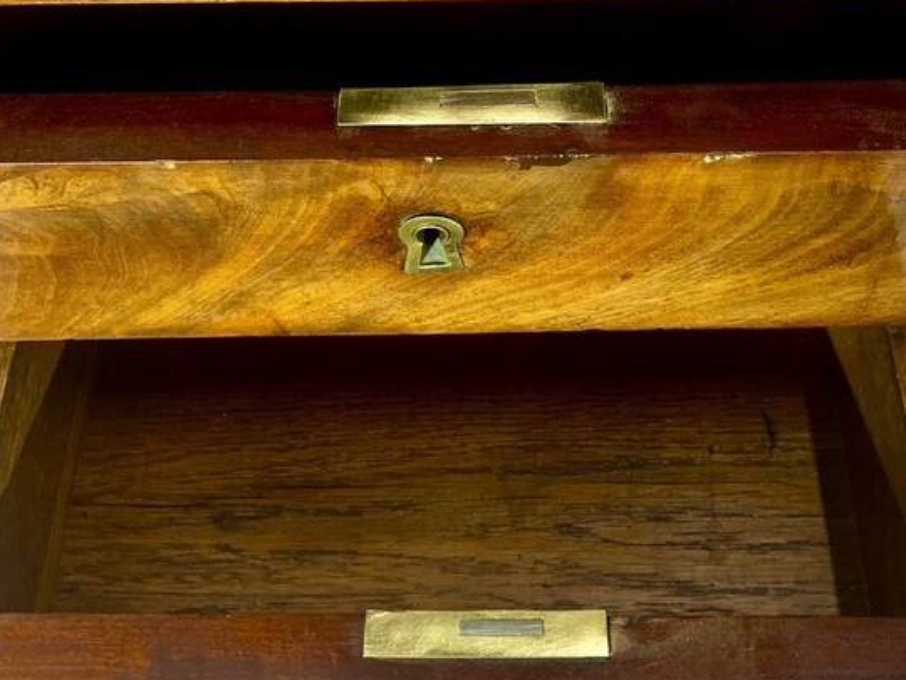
### I want to know how far the surface at (193, 256) is from the brass hardware at (479, 106). Report lengths in metres. A rough figure will do.
0.10 metres.

### How far does the open drawer at (500, 173) lie from the point of view of this shot, in metres? A rough figure will do.
0.60 metres.

### camera distance: the brass hardware at (479, 106) less than the surface at (274, 435)?
Yep.

### Along the viewing direction, how far away is the surface at (329, 64), in metres? A rough figure will do.
0.73 metres.

### Depth of the surface at (695, 209) from the viewer, in metres? A rough figure will do.
0.62 metres.

### Using depth, how far is the open drawer at (500, 173) from the surface at (695, 209), in metres? A rough figure will do.
0.06 metres.

### Checking: how far is the surface at (193, 256) from my camera right now, in metres? A rough figure will do.
0.64 metres.

